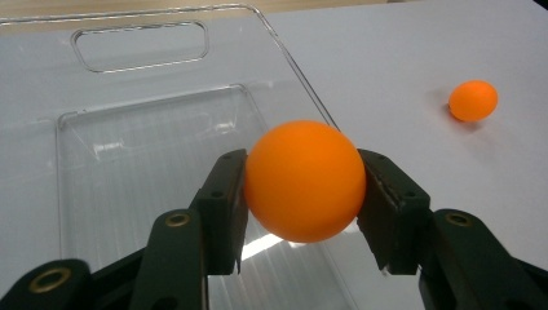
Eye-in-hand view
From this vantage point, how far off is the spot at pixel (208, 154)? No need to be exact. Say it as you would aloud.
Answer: Twenty-two centimetres.
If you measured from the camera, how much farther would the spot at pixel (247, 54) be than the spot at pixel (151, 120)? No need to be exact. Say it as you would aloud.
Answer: Six centimetres.
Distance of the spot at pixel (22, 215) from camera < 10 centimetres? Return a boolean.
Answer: False
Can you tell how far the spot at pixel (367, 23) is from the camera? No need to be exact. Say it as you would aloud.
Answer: Thirty-six centimetres.
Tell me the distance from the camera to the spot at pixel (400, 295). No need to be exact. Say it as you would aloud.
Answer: Eighteen centimetres.
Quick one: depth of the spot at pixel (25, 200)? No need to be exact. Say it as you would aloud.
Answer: Eighteen centimetres.
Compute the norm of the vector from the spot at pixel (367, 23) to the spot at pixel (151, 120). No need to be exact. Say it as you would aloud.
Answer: Twenty-nine centimetres.
